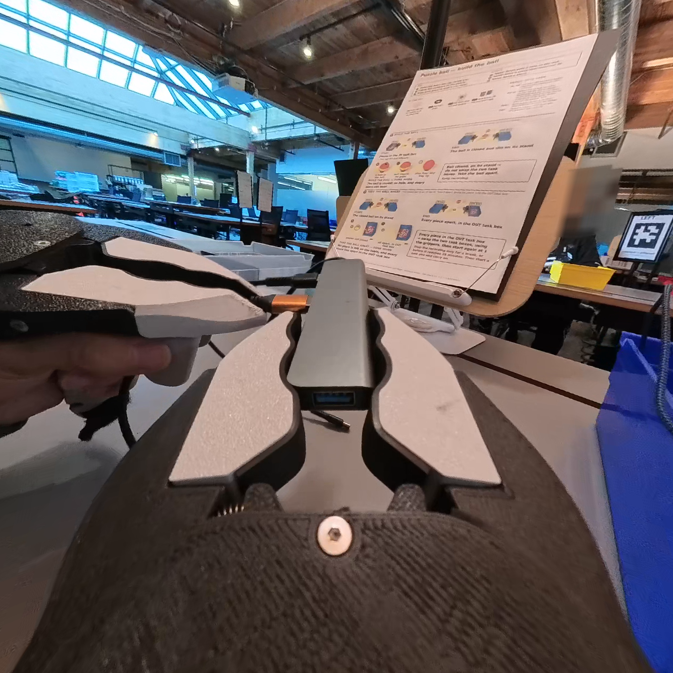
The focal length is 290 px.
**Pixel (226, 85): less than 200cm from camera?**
No

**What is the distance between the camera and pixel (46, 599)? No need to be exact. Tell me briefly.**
Close to 13cm.

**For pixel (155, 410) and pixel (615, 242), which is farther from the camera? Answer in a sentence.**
It would be pixel (615, 242).

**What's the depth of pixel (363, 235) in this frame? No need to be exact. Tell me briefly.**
50cm.

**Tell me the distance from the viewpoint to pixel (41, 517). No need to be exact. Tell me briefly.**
Approximately 16cm.

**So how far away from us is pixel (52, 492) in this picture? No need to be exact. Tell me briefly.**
Close to 18cm.

